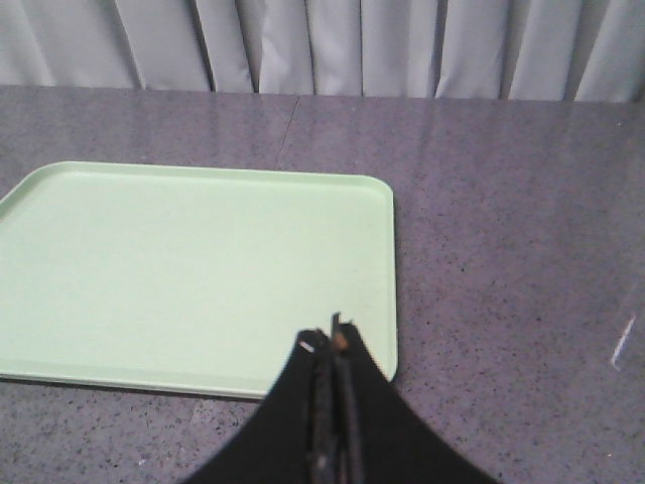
Is the spot at pixel (183,174) less than 30 centimetres out from the lens? Return a boolean.
False

Is the spot at pixel (70,339) less than 60 centimetres out from the lens? Return a boolean.
True

Is the spot at pixel (384,166) less than 80 centimetres out from the lens? Return a boolean.
True

Is the spot at pixel (412,272) less than 61 centimetres out from the lens? Return a boolean.
True

Is the spot at pixel (421,151) less than 92 centimetres out from the lens? Return a boolean.
True

Is the spot at pixel (295,417) less than 20 centimetres out from the lens? Return a boolean.
True

Give me the depth of the spot at pixel (102,82). (Unit: centimeters) No need to be exact. Write numbers in words.
Seventy-five centimetres.

